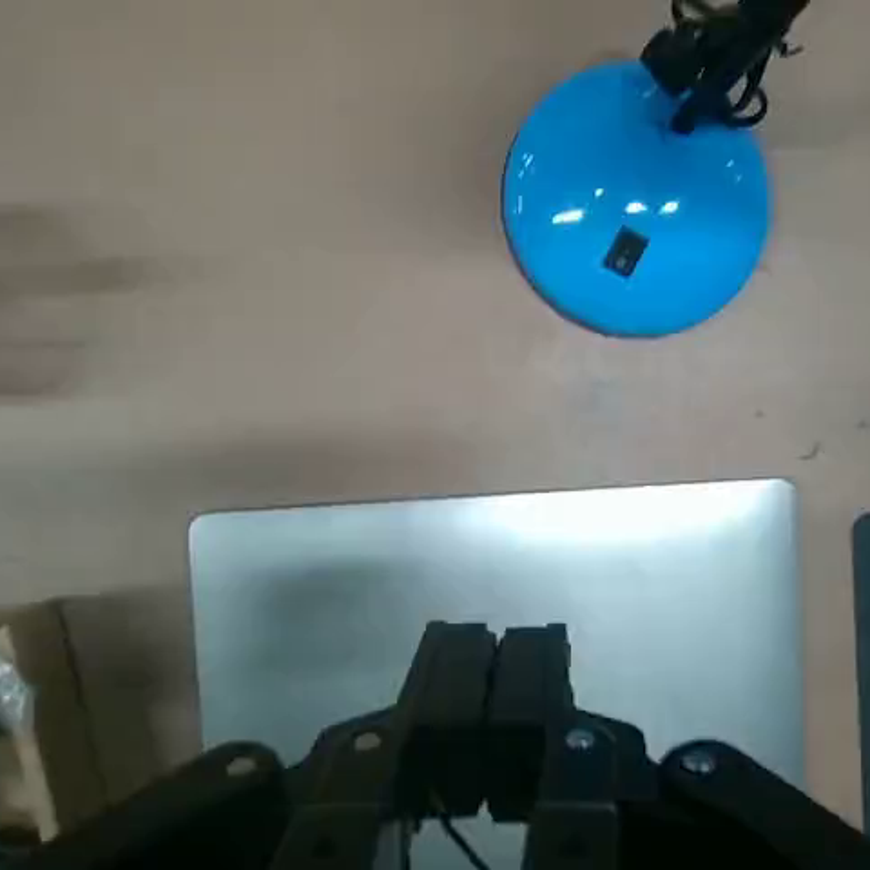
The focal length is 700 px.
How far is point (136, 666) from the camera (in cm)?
33.6
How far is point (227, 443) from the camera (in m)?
0.338
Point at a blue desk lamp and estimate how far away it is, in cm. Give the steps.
Pixel: (633, 176)
Endpoints: (518, 134), (766, 178)
Apparent size = √((766 - 518)² + (178 - 134)²) = 252 px
Real size ≈ 13.0 cm
Depth = focal length · real size / apparent size = 700 · 13.0 / 252 = 36.1 cm
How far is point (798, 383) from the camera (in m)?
0.378
